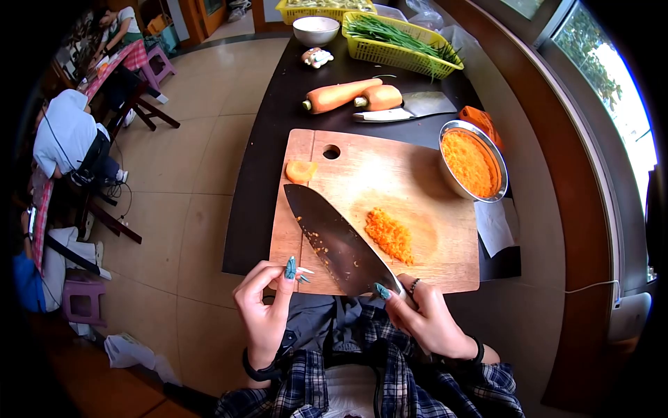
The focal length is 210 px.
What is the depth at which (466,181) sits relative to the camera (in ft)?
1.008

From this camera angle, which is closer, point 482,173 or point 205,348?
point 482,173

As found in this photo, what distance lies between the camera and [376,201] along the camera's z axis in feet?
1.049

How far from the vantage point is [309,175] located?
0.313m

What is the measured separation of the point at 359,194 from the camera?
0.318 metres

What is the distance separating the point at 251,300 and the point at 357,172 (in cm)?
23.9

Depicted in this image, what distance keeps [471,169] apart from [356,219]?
22.2cm

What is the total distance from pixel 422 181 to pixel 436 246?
11.0 centimetres

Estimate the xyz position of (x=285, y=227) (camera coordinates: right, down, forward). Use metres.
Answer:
(-0.071, 0.012, 0.296)

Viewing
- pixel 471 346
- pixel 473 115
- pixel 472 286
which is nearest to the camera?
pixel 471 346

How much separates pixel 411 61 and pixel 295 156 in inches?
16.27

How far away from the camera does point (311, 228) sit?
0.915 feet

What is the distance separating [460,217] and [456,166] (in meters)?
0.091

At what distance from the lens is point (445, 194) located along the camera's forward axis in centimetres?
33.8

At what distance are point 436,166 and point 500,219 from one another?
0.622 feet

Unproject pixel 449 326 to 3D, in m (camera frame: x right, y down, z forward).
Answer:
(0.128, 0.122, 0.194)

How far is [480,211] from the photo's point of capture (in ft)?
1.166

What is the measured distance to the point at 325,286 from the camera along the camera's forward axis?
27.9 centimetres

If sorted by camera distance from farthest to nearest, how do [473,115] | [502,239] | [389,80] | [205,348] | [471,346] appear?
[205,348], [389,80], [473,115], [502,239], [471,346]

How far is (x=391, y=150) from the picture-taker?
0.349m

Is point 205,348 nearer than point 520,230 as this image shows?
No

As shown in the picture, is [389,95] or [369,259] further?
[389,95]

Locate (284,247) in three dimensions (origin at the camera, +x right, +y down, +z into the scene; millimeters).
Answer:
(-71, 41, 287)
